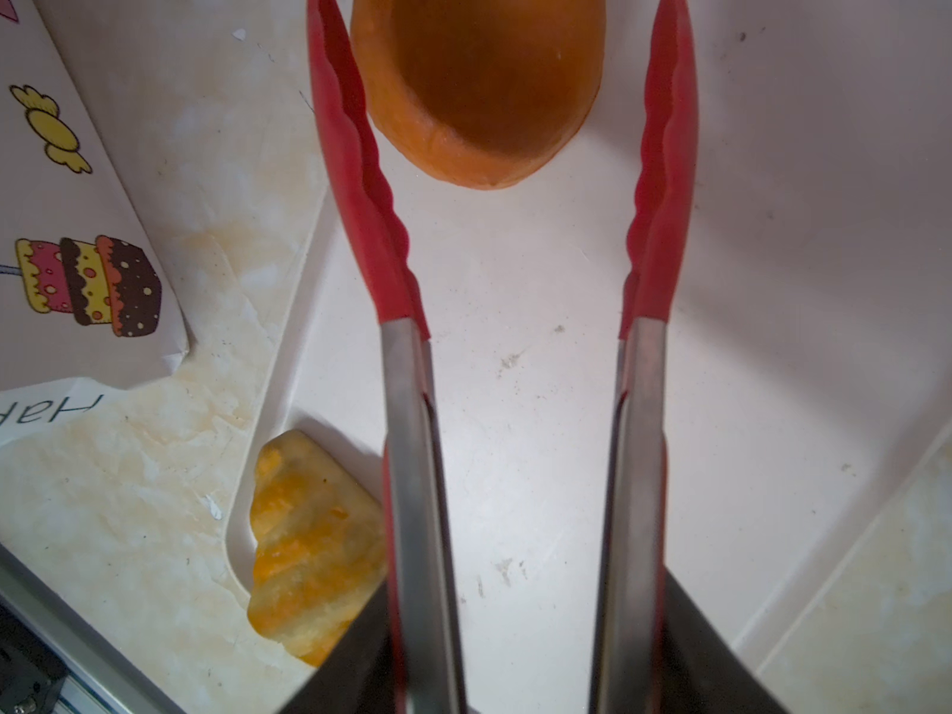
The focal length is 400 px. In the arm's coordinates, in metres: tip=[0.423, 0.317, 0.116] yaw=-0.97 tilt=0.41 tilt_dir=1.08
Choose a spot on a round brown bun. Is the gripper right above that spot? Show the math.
Round brown bun: pixel (480, 72)
Going straight down, the gripper lands at: (564, 441)
Gap right in the image ≈ -0.026 m
Gap up in the image ≈ 0.134 m
Image right, in the arm's axes = (cos(yaw), sin(yaw)) = (cos(-0.97), sin(-0.97)) = (0.565, -0.825)
Image up, in the arm's axes = (-sin(yaw), cos(yaw)) = (0.825, 0.565)
Move = gap right × image right + gap up × image up = -0.026 × (0.565, -0.825) + 0.134 × (0.825, 0.565) = (0.096, 0.097) m
Goal = tip + move = (0.423, 0.317) + (0.096, 0.097) = (0.519, 0.414) m
Length of the move = √(0.096² + 0.097²) = 0.136 m
Lined up (within 0.02 m)? 0.136 ≥ 0.02, so no
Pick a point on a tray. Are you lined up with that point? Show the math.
Tray: pixel (889, 229)
Going straight down, the gripper lands at: (564, 441)
Gap right in the image ≈ 0.124 m
Gap up in the image ≈ 0.089 m
Image right, in the arm's axes = (cos(yaw), sin(yaw)) = (cos(-0.97), sin(-0.97)) = (0.565, -0.825)
Image up, in the arm's axes = (-sin(yaw), cos(yaw)) = (0.825, 0.565)
Move = gap right × image right + gap up × image up = 0.124 × (0.565, -0.825) + 0.089 × (0.825, 0.565) = (0.143, -0.052) m
Goal = tip + move = (0.423, 0.317) + (0.143, -0.052) = (0.566, 0.265) m
Length of the move = √(0.143² + (-0.052)²) = 0.152 m
Lined up (within 0.02 m)? 0.152 ≥ 0.02, so no
